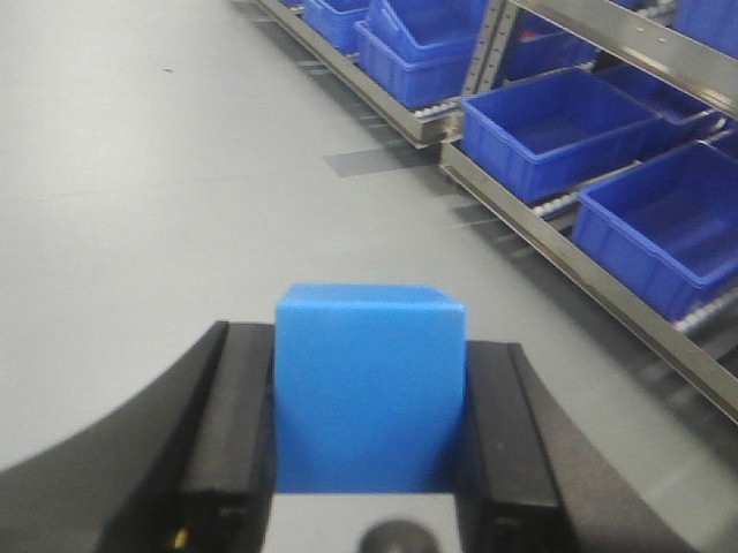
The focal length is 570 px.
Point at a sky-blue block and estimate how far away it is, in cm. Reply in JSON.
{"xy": [370, 357], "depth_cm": 10.9}
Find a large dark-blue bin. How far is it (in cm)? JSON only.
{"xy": [657, 224], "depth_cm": 153.8}
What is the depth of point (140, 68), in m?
2.212
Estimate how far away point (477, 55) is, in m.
1.690
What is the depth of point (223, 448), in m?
0.088
